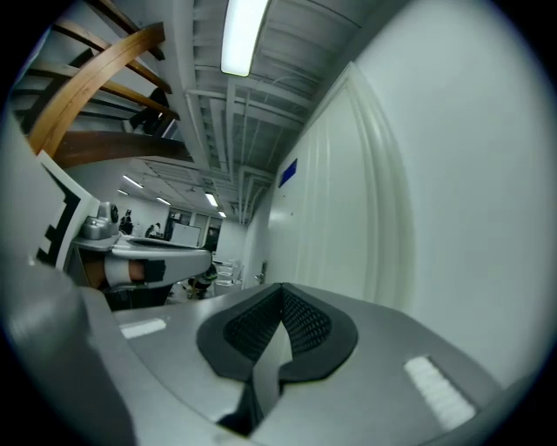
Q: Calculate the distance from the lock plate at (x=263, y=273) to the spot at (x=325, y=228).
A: Roughly 26.6 inches.
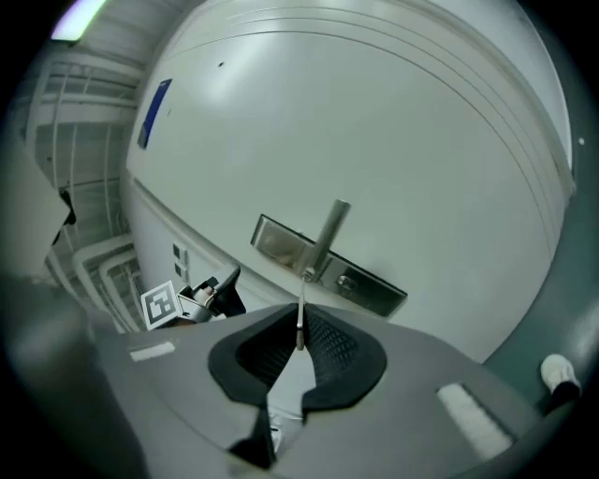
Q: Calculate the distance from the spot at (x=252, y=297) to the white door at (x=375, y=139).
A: Roughly 19.4 inches.
